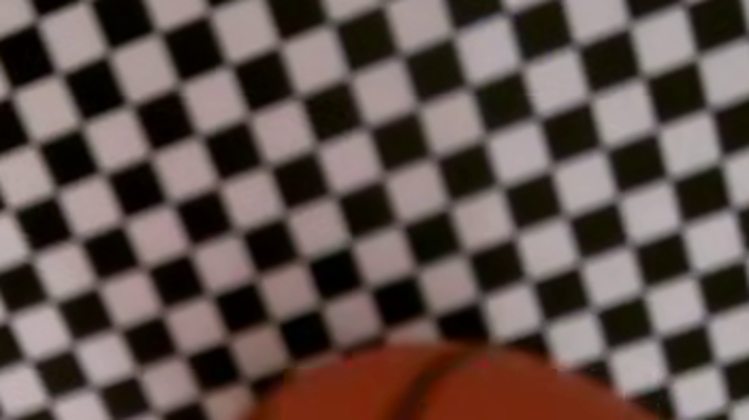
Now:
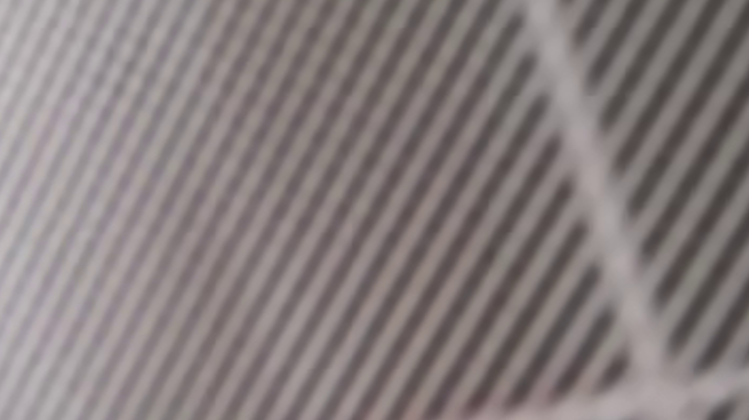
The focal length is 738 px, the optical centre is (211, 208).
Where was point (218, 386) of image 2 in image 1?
out of view
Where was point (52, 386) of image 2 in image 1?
out of view
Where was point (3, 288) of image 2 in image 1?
out of view
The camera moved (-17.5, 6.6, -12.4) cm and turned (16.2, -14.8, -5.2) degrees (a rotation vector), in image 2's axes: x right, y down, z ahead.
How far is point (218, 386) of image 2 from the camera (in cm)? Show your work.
Same point in image 1: out of view, so can't triangulate
Estimated depth ≈ 27.1 cm
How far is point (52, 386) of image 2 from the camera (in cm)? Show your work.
Same point in image 1: out of view, so can't triangulate
Estimated depth ≈ 28.9 cm
